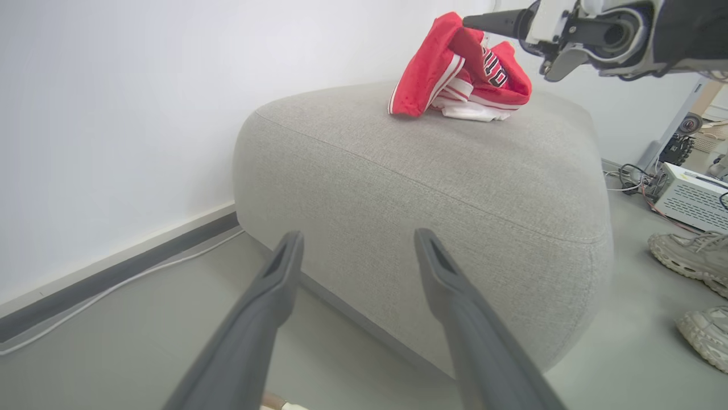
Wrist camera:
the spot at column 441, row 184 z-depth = 313 millimetres
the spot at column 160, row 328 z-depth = 469 millimetres
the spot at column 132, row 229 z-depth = 524 millimetres
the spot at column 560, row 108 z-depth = 640 millimetres
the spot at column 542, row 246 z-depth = 269 millimetres
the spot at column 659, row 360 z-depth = 537 millimetres
